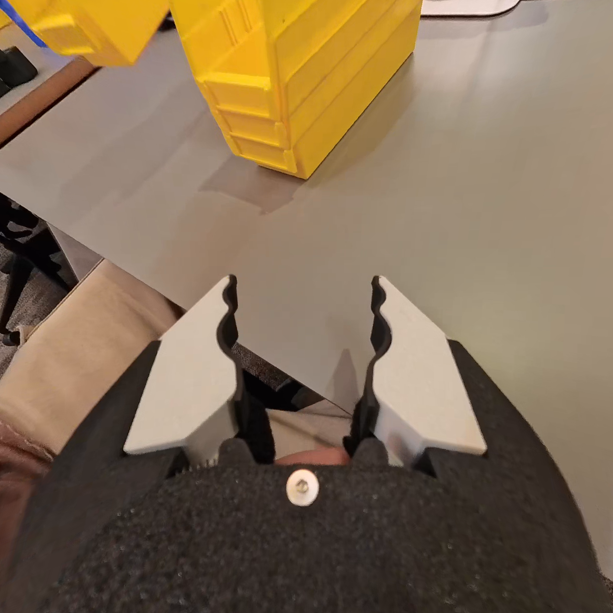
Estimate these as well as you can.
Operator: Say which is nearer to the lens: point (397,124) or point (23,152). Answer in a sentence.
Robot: The nearer one is point (397,124).
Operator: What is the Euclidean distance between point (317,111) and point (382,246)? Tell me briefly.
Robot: About 147 millimeters apart.
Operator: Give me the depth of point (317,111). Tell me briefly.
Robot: Maybe 256 millimeters.
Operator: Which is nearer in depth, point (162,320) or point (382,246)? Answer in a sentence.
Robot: That would be point (382,246).
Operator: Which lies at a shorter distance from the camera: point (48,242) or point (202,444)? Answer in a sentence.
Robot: The nearer one is point (202,444).
